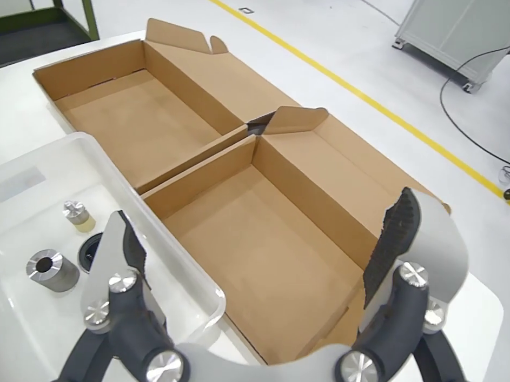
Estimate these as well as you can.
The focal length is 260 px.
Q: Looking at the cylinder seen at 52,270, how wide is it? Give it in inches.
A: roughly 2.3 in
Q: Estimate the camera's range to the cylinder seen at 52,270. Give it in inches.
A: roughly 11.2 in
